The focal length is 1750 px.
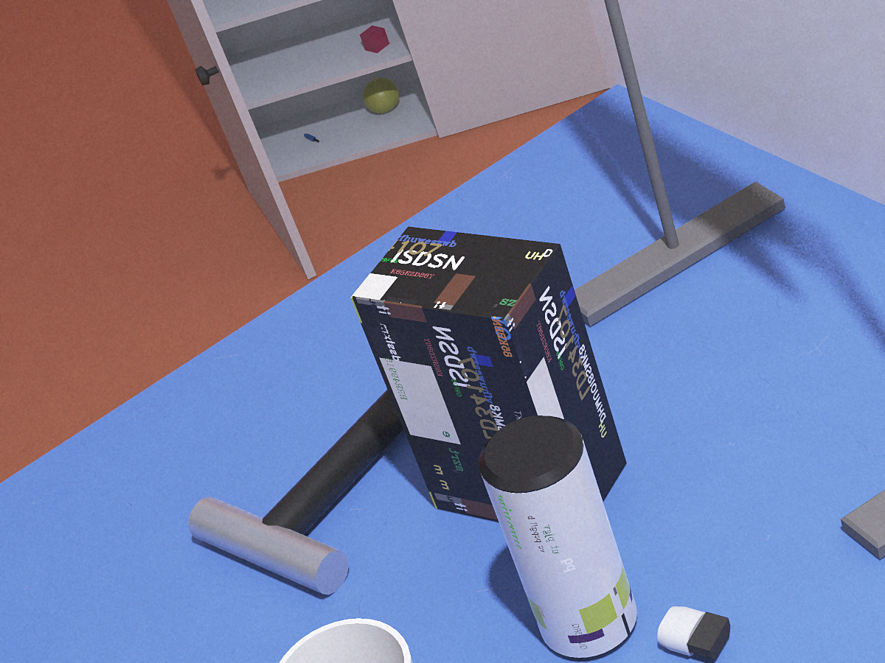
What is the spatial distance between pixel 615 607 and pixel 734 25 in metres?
0.451

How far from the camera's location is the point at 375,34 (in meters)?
2.747

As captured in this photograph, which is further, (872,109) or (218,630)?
(872,109)

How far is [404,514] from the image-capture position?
3.437 feet

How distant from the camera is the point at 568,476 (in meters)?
0.845

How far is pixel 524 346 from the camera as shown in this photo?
91.0cm

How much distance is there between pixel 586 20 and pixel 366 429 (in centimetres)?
173.0

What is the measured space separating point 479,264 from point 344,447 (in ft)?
0.630

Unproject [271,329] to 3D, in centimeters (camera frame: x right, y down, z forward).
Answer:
(-12.0, -0.1, 123.2)

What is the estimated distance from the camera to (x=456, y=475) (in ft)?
3.307

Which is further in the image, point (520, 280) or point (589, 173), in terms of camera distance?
point (589, 173)

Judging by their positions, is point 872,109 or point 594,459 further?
point 872,109

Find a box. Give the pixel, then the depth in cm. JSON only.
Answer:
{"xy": [481, 354], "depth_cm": 92.0}

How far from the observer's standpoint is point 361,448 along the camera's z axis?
1.073 m

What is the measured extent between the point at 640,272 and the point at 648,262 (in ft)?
0.034

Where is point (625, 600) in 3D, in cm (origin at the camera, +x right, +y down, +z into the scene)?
(9.5, 14.0, 91.2)

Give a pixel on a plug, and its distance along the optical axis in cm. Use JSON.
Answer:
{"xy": [693, 632], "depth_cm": 89.8}

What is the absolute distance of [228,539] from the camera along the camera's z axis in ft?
3.424

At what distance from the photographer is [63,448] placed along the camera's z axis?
119.4 centimetres
